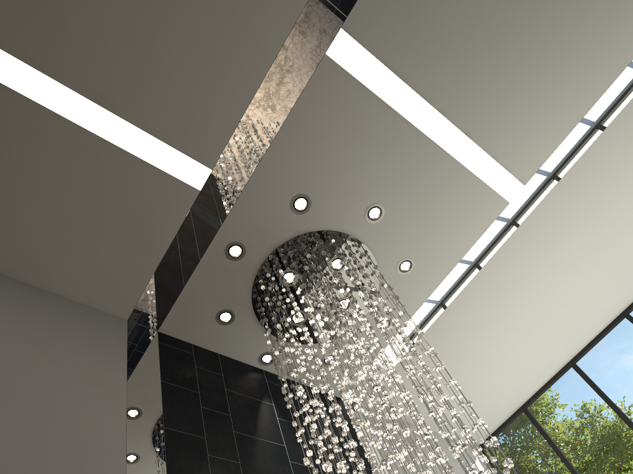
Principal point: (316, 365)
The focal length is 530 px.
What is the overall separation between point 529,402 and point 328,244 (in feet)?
13.1

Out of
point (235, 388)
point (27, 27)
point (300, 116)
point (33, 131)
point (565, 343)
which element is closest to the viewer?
point (27, 27)

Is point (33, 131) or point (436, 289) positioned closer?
point (33, 131)

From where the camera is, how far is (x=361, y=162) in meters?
4.56

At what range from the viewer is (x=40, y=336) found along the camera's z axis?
4103 millimetres

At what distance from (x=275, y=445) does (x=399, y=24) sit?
353 centimetres

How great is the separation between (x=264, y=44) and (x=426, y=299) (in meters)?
2.93

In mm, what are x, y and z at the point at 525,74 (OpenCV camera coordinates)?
(1744, -2420, 4443)

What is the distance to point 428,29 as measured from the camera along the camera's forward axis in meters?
4.03

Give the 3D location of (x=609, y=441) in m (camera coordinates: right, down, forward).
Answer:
(3.48, 0.91, 6.33)

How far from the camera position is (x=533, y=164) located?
16.4ft

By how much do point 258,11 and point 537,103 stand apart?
252 centimetres

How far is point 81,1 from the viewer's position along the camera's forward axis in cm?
340

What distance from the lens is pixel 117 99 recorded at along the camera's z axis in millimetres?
3796

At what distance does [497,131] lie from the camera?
470cm

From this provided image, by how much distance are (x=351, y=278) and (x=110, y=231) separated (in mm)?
2090

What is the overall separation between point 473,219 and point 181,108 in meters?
2.88

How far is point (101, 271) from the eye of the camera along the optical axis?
4585 mm

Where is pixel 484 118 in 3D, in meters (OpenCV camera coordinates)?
(1.45, -2.13, 4.59)

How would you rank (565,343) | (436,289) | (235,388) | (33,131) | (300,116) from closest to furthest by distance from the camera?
(33,131)
(300,116)
(235,388)
(436,289)
(565,343)

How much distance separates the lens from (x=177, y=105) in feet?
12.9

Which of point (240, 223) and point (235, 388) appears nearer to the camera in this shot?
point (240, 223)

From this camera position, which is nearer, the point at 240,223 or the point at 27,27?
the point at 27,27
